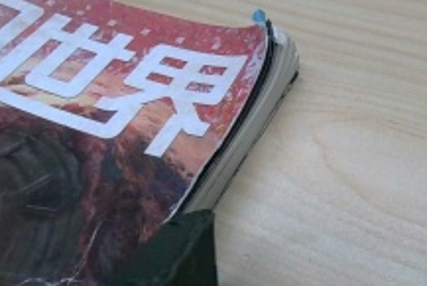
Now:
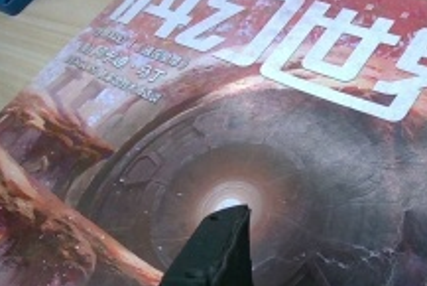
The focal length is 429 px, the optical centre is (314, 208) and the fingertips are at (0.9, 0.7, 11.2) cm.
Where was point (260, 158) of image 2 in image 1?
out of view
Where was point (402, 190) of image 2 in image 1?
[97, 210]
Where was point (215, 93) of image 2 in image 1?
out of view
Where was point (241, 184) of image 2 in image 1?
out of view
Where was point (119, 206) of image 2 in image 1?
out of view
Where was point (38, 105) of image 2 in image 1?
out of view
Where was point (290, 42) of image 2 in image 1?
[16, 55]
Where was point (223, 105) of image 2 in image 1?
out of view
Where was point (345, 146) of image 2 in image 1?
[49, 167]
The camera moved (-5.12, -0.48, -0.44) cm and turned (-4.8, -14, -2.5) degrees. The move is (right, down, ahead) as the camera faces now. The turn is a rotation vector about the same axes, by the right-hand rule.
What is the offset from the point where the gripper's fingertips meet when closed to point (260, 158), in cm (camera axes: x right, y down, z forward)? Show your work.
Same point in image 1: out of view, so can't triangulate
Estimated depth: about 14.0 cm
Right of the camera = (x - centre x) * depth / focal length = (260 - 314) * 14.0 / 429 = -1.8 cm
Down from the camera = (y - centre y) * depth / focal length = (158 - 208) * 14.0 / 429 = -1.6 cm
Offset = (right, down, depth) - fingertips = (-1.8, -1.6, 14.0) - (0.9, 0.7, 11.2) = (-2.7, -2.3, 2.8) cm
If I closed now, would that point be between the fingertips? no
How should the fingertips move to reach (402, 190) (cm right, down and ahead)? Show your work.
Same point in image 1: (97, 210)
Lens distortion: small
With the camera's turn undone = (97, 210) rotated by (4.8, 14, 2.5) degrees = (217, 169)
Disparity in x = 217 - 402 = -185 px
Pixels from centre = 217 - 314 = -97 px
Depth = (focal length * move right - pixels from centre * move ahead) / disparity = (429 * (-5.12) - (-97) * (-0.44)) / (-185) = (-2196.48 - 42.68) / (-185) = -2239.16 / (-185) = 12.1 cm
Right of the camera = (x - centre x) * depth / focal length = (402 - 314) * 12.1 / 429 = 2.5 cm
Down from the camera = (y - centre y) * depth / focal length = (190 - 208) * 12.1 / 429 = -0.5 cm
Offset = (right, down, depth) - fingertips = (2.5, -0.5, 12.1) - (0.9, 0.7, 11.2) = (1.6, -1.2, 0.9) cm
If I closed now, would that point be between the fingertips? maybe
